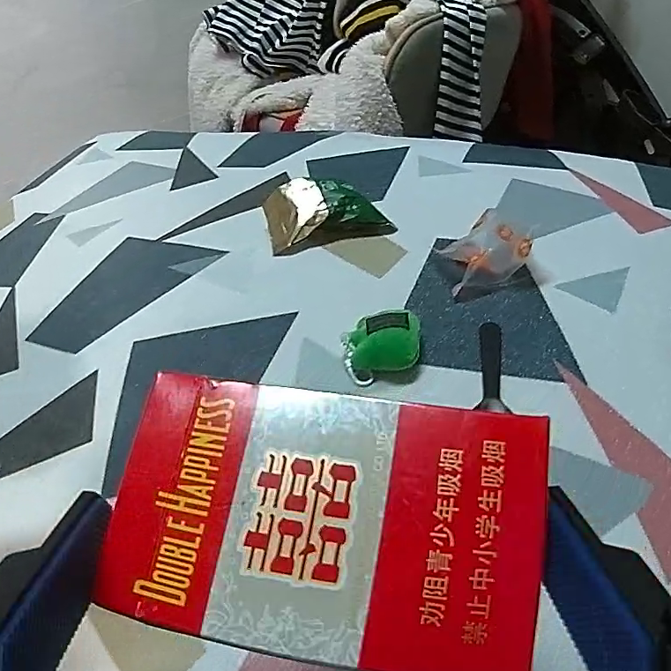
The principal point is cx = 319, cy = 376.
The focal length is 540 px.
Give me the signed offset of the green keychain toy from the camera along each of the axes x right, y down, z forward, in inches.
[1.3, -0.1, 11.5]
Where is the gold-green wrapper located with respect to the camera? Answer as x, y, z in inches, with axes x right, y down, z forward.
[0.0, -4.1, 15.9]
